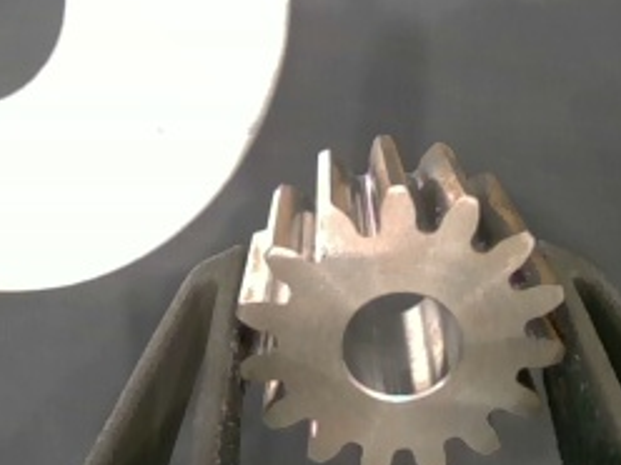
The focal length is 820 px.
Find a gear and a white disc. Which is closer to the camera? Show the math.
Gear: pixel (409, 356), depth ≈ 11.2 cm
White disc: pixel (18, 193), depth ≈ 19.1 cm
Depths: 11.2 < 19.1
Closer: gear
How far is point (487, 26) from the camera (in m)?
0.185
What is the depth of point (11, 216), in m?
0.193
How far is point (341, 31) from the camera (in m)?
0.186
